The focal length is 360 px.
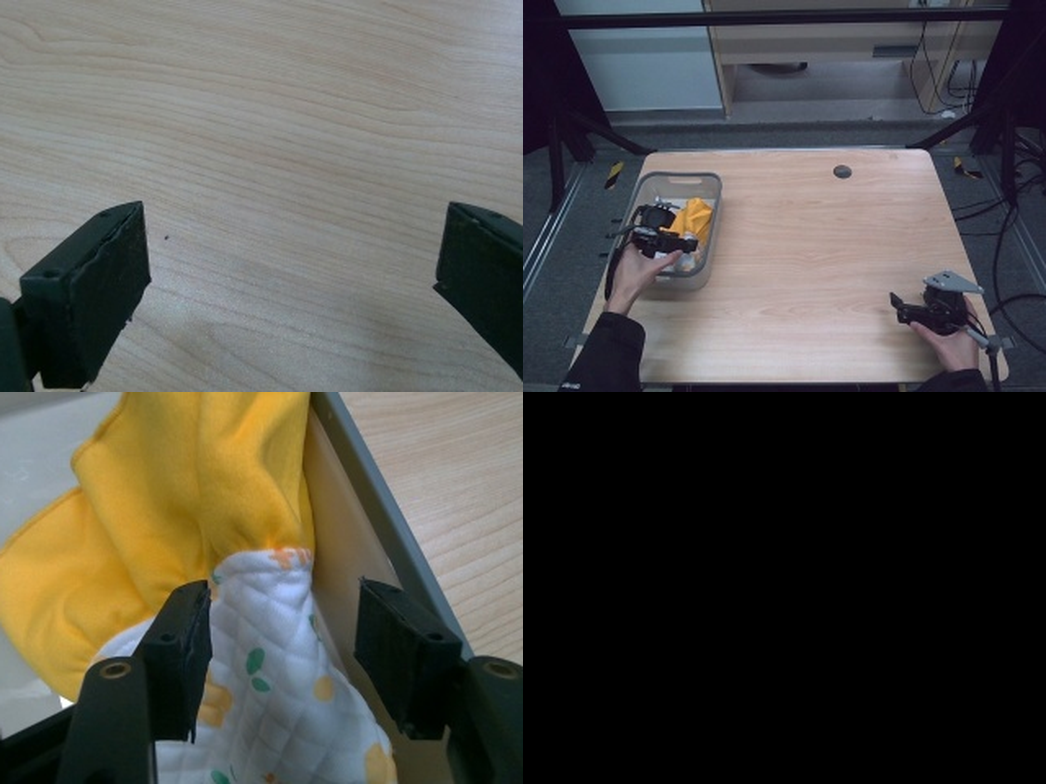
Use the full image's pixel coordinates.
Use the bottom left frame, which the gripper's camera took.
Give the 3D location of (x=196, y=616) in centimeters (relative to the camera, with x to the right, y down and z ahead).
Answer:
(-1.5, 0.7, 8.3)

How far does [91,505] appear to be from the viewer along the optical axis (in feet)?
0.504

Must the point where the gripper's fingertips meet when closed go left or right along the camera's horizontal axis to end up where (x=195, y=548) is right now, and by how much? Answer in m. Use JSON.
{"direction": "left", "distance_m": 0.029}

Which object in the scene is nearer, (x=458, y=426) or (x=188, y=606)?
(x=188, y=606)

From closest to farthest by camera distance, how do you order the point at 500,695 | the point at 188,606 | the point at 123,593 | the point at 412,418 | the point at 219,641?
1. the point at 500,695
2. the point at 188,606
3. the point at 219,641
4. the point at 123,593
5. the point at 412,418

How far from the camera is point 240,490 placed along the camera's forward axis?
94 mm

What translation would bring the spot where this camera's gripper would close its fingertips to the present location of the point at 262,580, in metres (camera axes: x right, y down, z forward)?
(-0.005, -0.010, -0.014)

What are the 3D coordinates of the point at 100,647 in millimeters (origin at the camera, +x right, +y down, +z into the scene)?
(-66, 24, 142)

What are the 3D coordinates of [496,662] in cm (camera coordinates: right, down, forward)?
(4.5, 1.4, 7.0)

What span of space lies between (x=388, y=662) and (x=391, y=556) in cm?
4.5

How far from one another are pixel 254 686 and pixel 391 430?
0.195 m

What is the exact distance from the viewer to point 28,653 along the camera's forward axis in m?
0.147

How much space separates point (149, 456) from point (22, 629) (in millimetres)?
95

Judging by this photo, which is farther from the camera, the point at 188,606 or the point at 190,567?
the point at 190,567

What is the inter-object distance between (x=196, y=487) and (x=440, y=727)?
0.289ft

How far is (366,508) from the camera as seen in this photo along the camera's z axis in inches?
4.75

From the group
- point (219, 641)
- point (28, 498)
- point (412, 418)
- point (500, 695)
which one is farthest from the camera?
point (412, 418)

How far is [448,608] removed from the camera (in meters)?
0.100

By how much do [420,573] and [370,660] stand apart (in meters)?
0.034

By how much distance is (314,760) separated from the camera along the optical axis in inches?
4.04

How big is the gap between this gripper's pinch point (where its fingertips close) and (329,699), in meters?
0.031

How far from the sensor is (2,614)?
0.151 meters

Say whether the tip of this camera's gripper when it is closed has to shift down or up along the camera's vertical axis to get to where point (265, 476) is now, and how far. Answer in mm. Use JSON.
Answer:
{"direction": "up", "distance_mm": 38}

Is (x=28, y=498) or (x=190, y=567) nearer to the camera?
(x=190, y=567)

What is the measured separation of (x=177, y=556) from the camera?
13.6 cm

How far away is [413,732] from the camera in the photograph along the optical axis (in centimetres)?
7.7

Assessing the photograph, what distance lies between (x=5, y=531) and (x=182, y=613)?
0.163 metres
